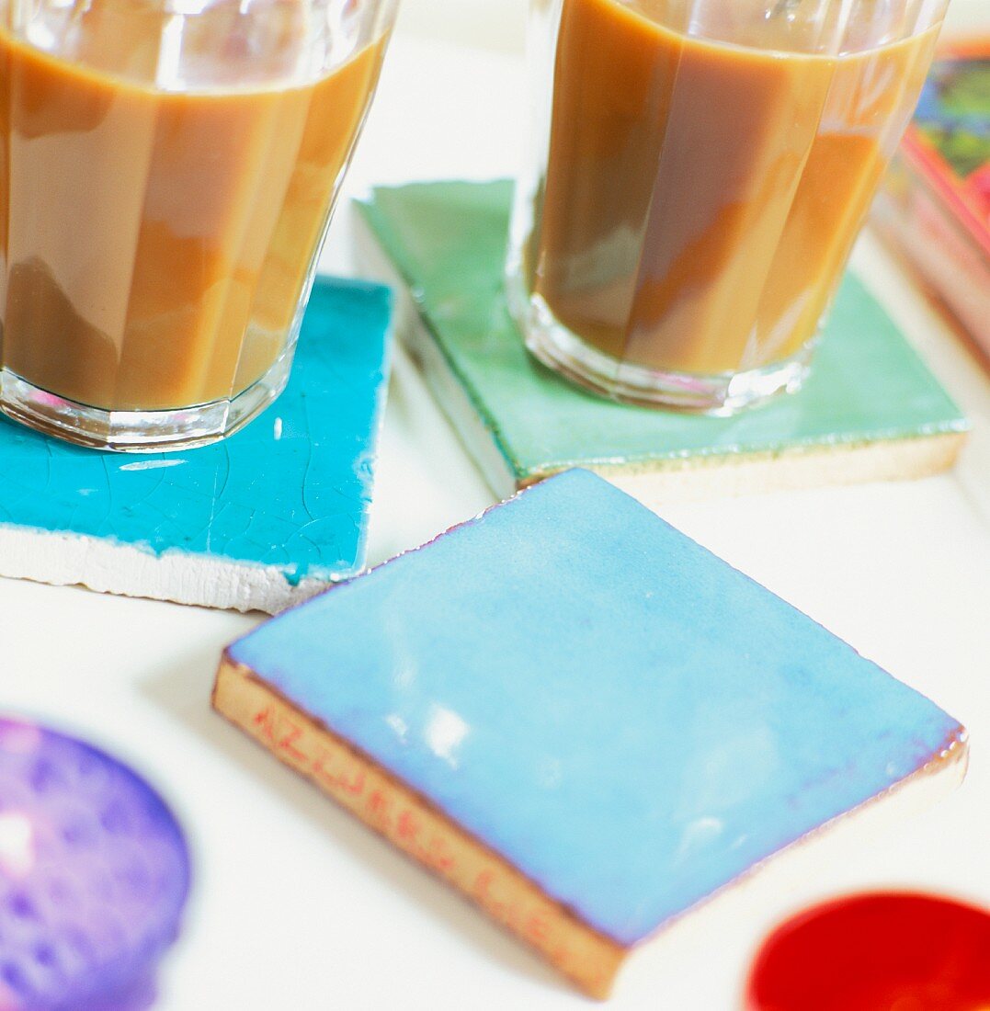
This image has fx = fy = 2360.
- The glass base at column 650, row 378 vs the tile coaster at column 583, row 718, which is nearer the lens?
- the tile coaster
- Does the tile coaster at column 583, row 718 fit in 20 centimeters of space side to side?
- yep
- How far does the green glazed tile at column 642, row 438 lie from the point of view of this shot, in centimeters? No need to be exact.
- 48 centimeters
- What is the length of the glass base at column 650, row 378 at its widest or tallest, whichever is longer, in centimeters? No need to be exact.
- 6 centimeters
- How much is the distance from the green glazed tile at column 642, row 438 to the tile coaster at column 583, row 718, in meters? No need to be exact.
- 0.10 meters
